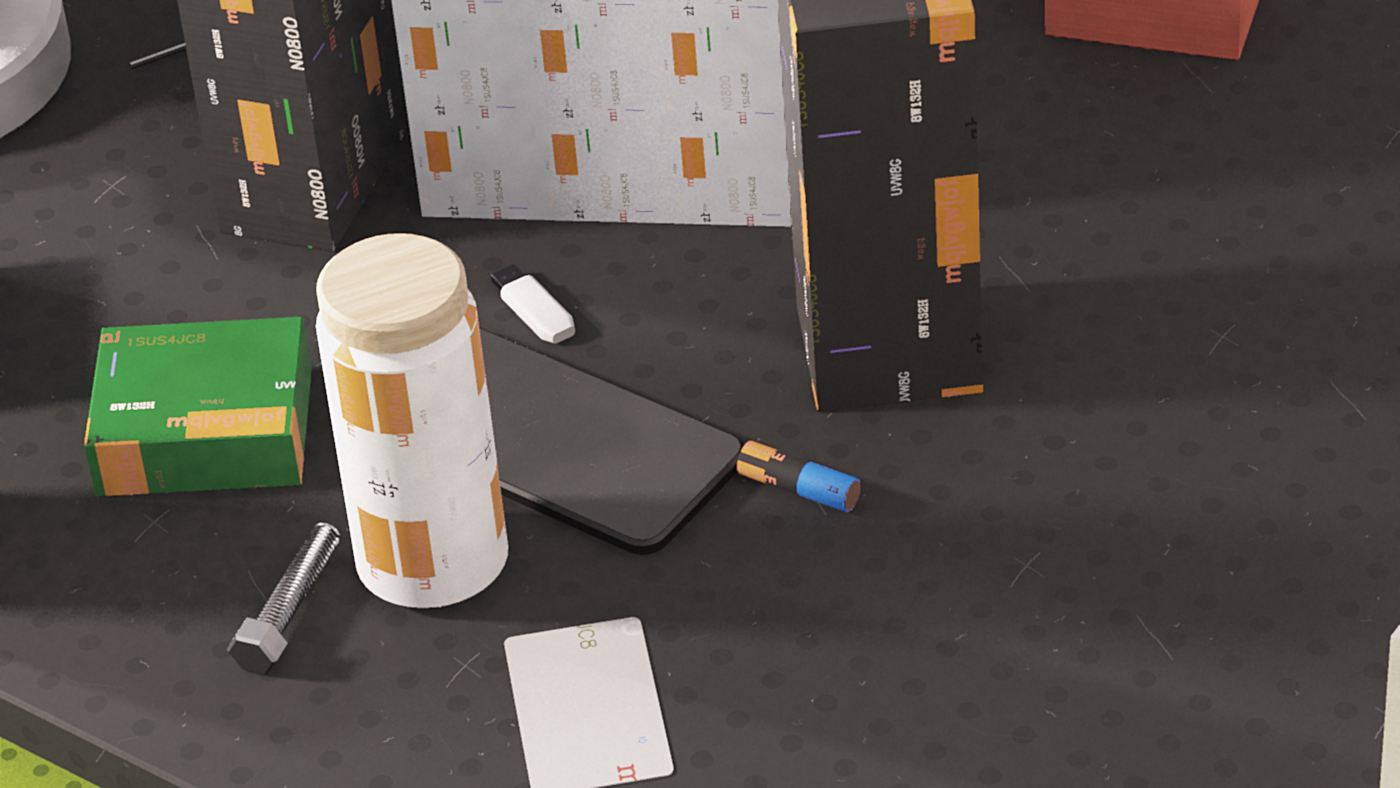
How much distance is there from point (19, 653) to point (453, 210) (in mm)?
304

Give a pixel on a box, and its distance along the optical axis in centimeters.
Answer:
[884, 196], 160.2 centimeters

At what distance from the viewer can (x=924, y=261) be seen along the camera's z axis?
1626 mm

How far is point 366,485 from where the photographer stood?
5.114 feet

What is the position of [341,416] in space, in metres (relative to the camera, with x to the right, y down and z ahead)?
(-0.137, 0.009, 1.543)

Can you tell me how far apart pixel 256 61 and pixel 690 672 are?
341 millimetres

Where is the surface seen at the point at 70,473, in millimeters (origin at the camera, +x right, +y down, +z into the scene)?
(-261, 33, 1676)

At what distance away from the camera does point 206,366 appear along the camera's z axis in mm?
1676

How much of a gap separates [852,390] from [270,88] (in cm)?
28.1

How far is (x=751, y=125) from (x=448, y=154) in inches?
5.33

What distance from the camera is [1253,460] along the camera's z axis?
1637 mm

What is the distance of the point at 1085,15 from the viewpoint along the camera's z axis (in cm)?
184.0

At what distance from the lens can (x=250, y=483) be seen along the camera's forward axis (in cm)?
166.0

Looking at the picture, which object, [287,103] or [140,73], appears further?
[140,73]

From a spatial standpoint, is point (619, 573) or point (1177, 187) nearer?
point (619, 573)

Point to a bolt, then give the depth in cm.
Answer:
(283, 604), 159.1 cm

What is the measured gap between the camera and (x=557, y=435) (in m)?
1.662

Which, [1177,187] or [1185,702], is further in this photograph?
[1177,187]

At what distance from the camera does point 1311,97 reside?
181.0 centimetres
